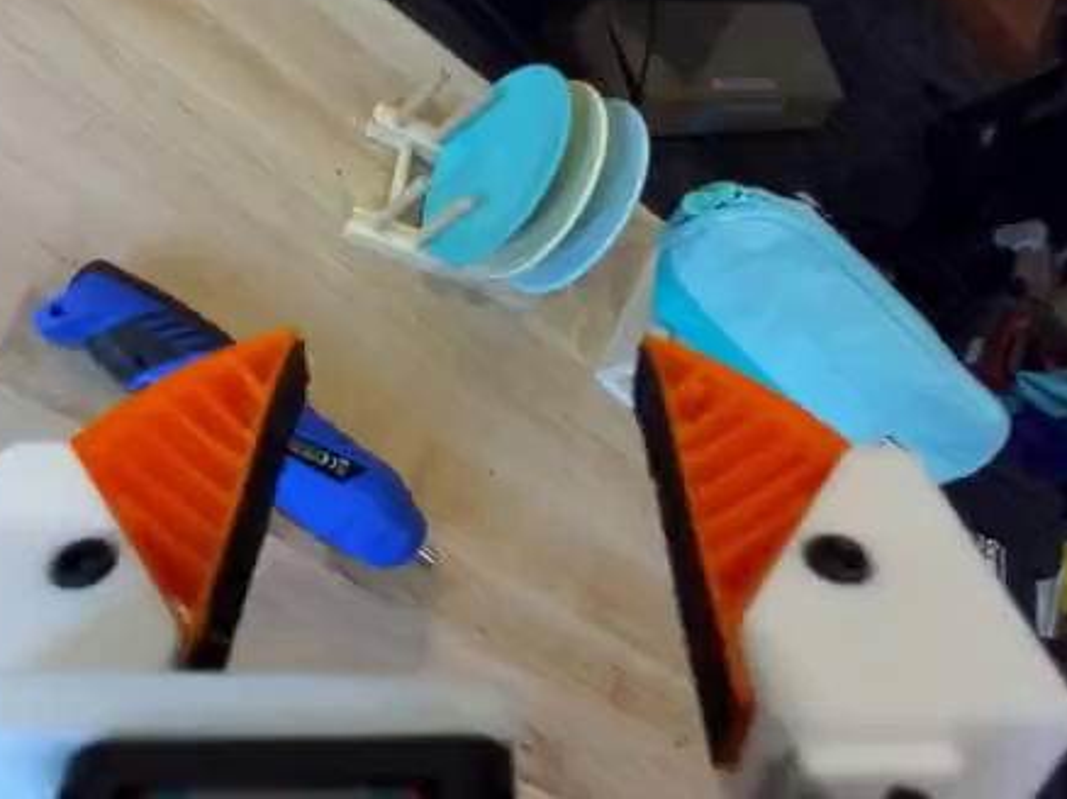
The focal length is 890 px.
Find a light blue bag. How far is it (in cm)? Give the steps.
Pixel: (822, 337)
Edge pixels: (660, 230), (1009, 420)
Size in the image = sqrt((1009 - 660)^2 + (420 - 230)^2) = 397 px
Actual size: about 21.9 cm
Distance = focal length * actual size / size in the image = 890 * 21.9 / 397 = 49.1 cm
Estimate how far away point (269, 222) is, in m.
0.475
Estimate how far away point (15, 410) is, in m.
0.395
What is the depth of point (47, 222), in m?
0.422
